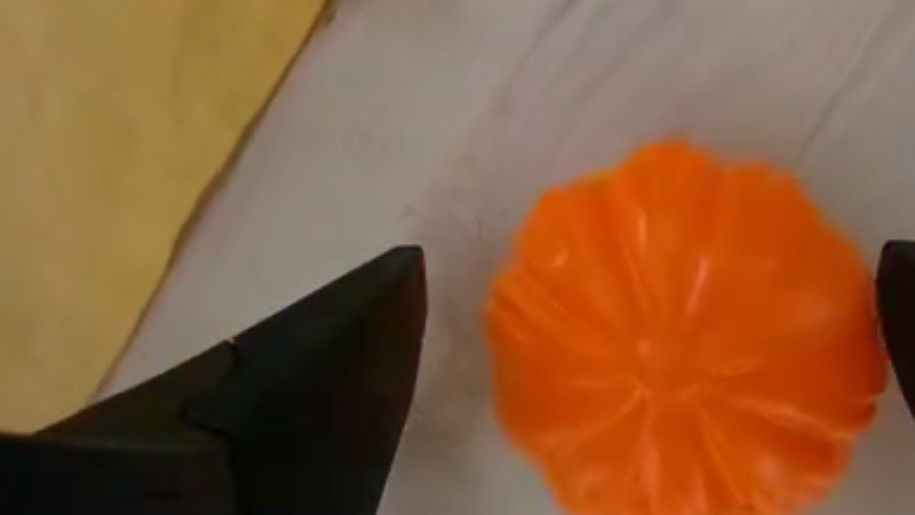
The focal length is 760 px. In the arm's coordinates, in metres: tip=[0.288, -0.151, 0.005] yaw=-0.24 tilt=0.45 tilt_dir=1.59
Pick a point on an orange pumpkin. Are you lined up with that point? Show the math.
Orange pumpkin: at (680, 342)
Spot straight below the gripper: (635, 279)
Gap right in the picture ≈ 0.007 m
Gap up in the picture ≈ -0.006 m
Picture right, in the arm's axes = (cos(yaw), sin(yaw)) = (cos(-0.24), sin(-0.24)) = (0.971, -0.238)
Picture up, in the arm's axes = (-sin(yaw), cos(yaw)) = (0.238, 0.971)
Move = gap right · picture right + gap up · picture up = 0.007 · (0.971, -0.238) + (-0.006) · (0.238, 0.971) = (0.005, -0.007) m
New position = tip + move = (0.288, -0.151) + (0.005, -0.007) = (0.293, -0.158) m
Distance to move = √(0.005² + (-0.007)²) = 0.009 m
Lined up (within 0.02 m)? 0.009 < 0.02, so yes
